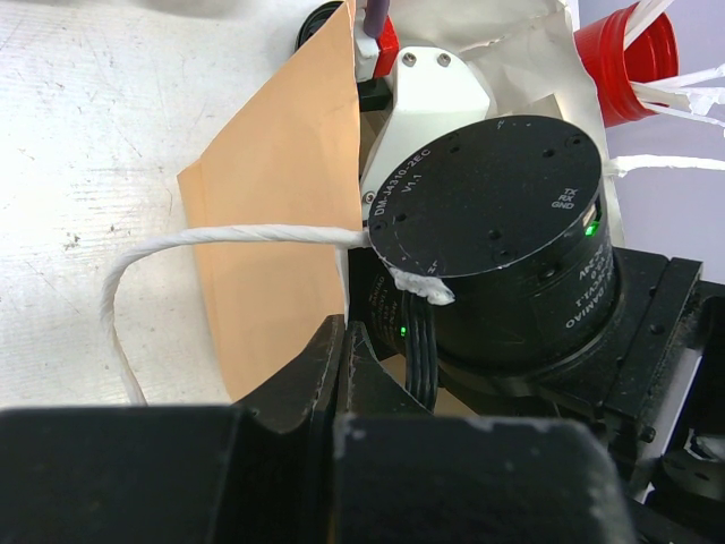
Q1. How far off is point <526, 312> from whoever took this picture? Round it.
A1. 4 inches

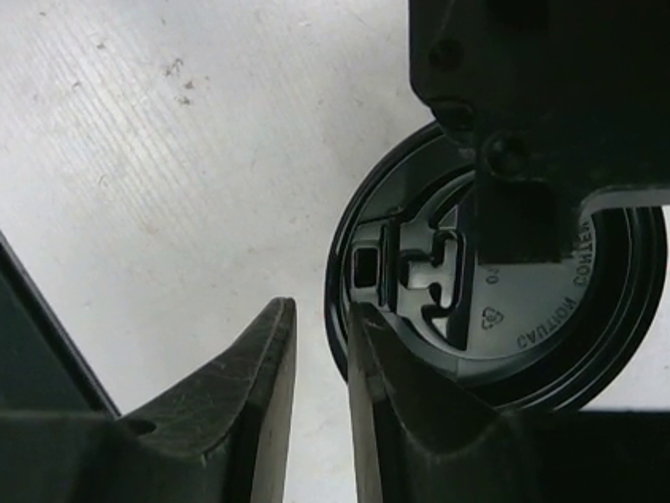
Q2. How far off is point <413, 295> from whoever took this picture? Round it.
A2. 7 inches

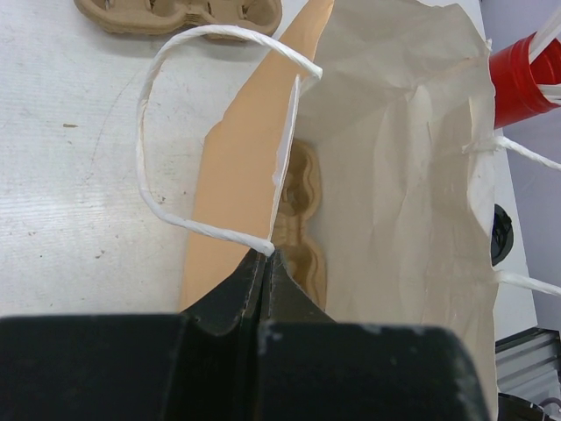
Q3. How far off is point <195, 65> from whoever took this picture? Round it.
A3. 16 inches

